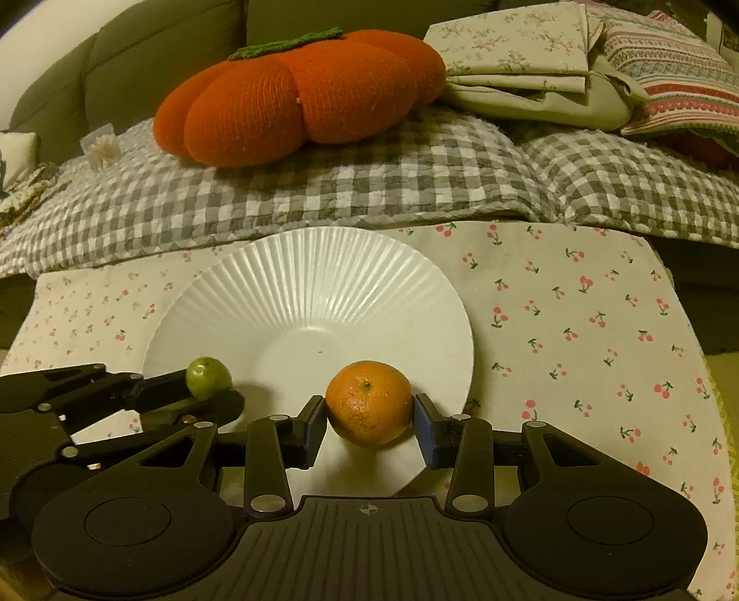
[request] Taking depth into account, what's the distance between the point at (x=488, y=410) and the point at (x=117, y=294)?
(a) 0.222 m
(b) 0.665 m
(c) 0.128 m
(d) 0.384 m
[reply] d
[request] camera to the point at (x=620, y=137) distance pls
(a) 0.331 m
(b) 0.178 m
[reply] a
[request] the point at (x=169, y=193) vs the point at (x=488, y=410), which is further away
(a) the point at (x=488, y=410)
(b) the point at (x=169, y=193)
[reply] b
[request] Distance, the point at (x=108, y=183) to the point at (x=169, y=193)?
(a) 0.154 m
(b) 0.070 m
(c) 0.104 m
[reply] a
